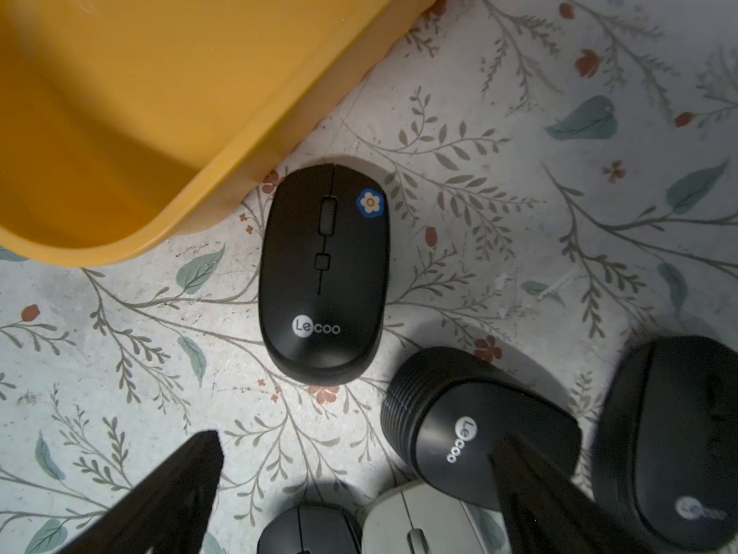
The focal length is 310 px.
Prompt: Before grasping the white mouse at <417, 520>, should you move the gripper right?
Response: Yes

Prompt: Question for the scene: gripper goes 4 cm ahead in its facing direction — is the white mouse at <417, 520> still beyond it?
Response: No

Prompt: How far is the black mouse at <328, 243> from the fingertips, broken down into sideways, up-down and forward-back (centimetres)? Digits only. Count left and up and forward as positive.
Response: [+1.5, +3.7, +6.5]

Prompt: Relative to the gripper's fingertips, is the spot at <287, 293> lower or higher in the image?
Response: Higher

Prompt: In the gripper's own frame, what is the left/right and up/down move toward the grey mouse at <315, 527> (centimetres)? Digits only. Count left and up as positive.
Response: [+2.3, -9.0]

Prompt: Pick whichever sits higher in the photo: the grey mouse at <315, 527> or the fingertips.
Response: The fingertips

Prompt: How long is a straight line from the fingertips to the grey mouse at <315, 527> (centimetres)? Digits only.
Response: 9.6

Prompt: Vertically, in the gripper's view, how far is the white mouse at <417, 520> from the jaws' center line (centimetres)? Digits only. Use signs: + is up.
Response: -8.4

